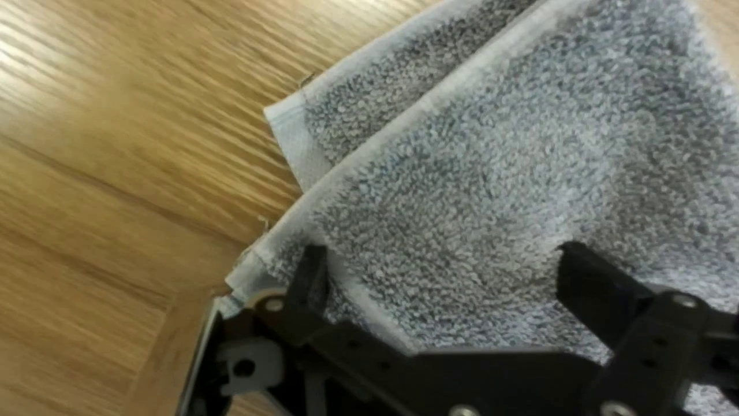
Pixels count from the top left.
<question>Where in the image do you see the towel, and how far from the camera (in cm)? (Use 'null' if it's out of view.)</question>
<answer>x=496, y=156, 15.1 cm</answer>
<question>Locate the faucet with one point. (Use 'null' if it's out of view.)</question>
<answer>null</answer>
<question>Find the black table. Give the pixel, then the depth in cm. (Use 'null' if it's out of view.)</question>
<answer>null</answer>
